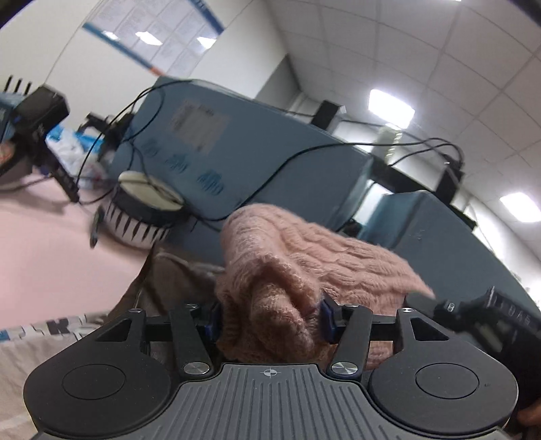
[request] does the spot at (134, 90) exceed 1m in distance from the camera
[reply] Yes
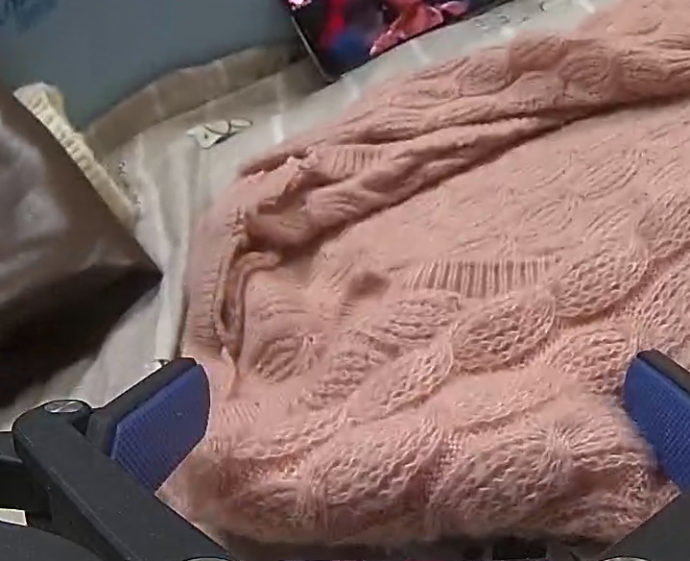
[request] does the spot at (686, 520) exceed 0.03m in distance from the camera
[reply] Yes
